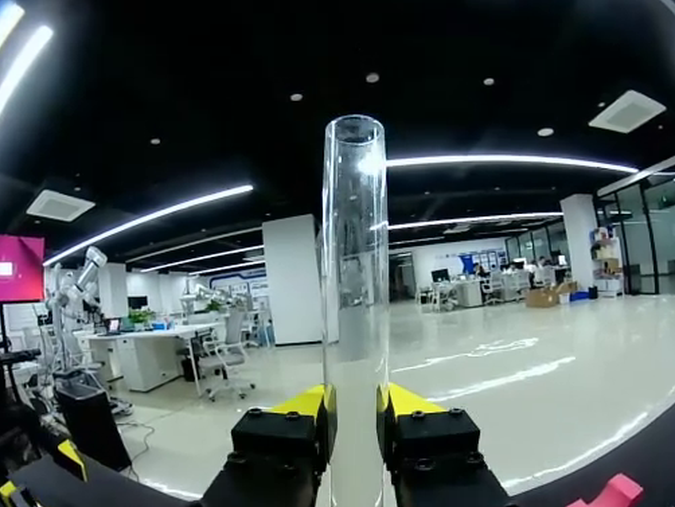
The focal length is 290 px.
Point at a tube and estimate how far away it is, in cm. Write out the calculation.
Pixel: (352, 188)
Edges: (324, 353), (387, 353)
Size in the image = 387 - 324 = 63 px
Physical size ~ 2.1 cm
Distance = focal length * physical size / size in the image = 290 * 2.1 / 63 = 9.7 cm
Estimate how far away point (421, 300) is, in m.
5.875
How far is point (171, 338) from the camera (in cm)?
312.1
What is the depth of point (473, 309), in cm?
562.8
